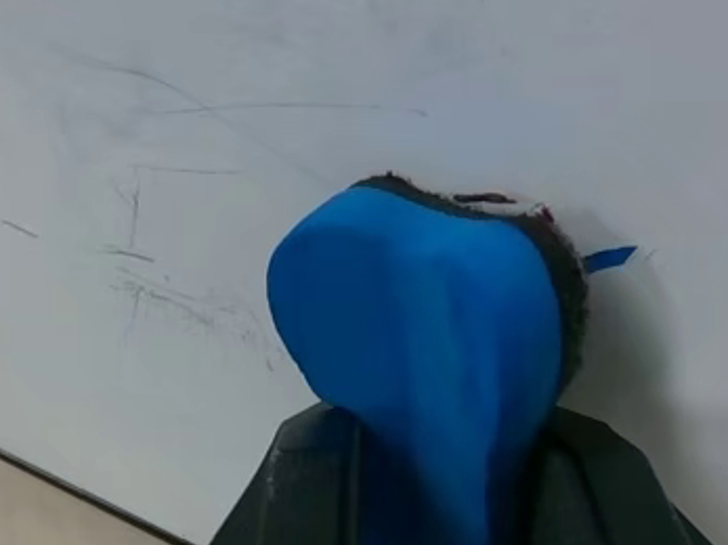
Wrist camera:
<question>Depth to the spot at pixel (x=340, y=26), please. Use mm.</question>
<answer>93 mm</answer>
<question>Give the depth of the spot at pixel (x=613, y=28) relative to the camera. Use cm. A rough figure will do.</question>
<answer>8 cm</answer>
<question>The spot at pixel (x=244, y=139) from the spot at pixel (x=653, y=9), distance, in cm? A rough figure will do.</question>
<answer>5 cm</answer>
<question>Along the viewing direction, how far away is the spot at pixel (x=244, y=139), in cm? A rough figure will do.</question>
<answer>11 cm</answer>
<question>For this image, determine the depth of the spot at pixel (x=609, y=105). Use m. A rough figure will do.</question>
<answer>0.08 m</answer>
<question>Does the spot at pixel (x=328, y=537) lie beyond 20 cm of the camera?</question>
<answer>no</answer>
